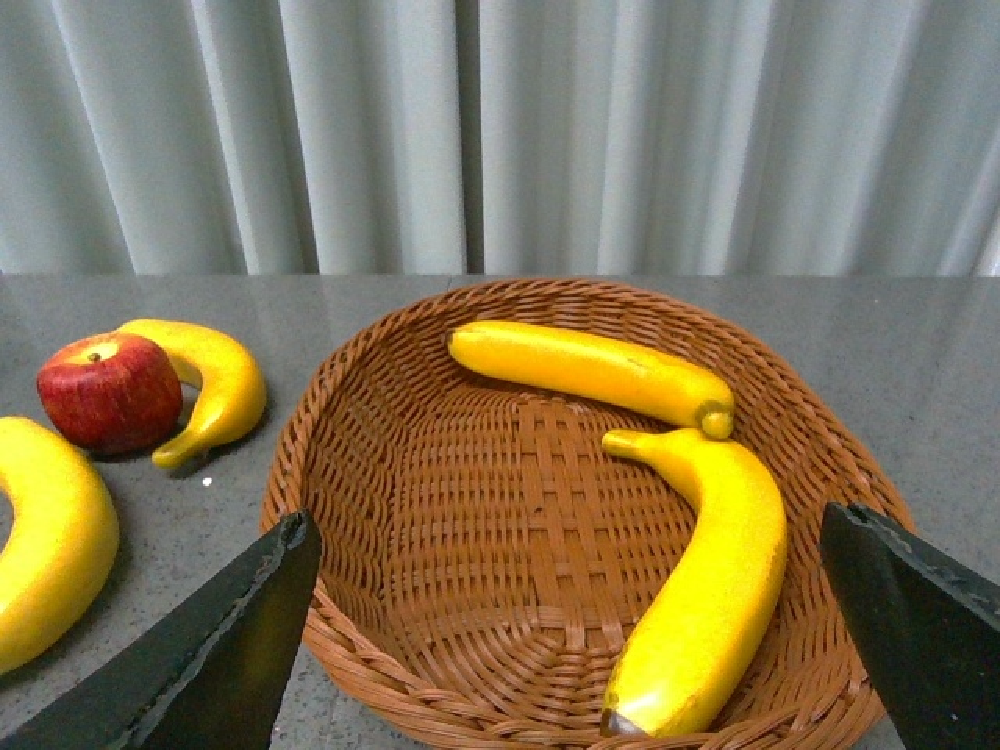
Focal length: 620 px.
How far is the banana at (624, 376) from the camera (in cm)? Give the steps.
True size ≈ 17.7 cm
Edges: (452, 330), (733, 406)
Size in the image = √((733 − 452)² + (406 − 330)²) = 291 px
Distance = focal length × true size / size in the image = 620 × 17.7 / 291 = 37.7 cm
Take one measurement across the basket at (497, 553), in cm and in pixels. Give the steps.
True size ≈ 24.7 cm
Edges: (263, 514), (908, 514)
Size in the image = 908 − 263 = 645 px
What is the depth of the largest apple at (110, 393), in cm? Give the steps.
True size ≈ 7.1 cm
Edges: (88, 338), (134, 451)
Size in the image = √((134 − 88)² + (451 − 338)²) = 122 px
Distance = focal length × true size / size in the image = 620 × 7.1 / 122 = 36.1 cm
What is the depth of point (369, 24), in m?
0.56
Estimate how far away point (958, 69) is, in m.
0.56
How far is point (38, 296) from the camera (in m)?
0.59
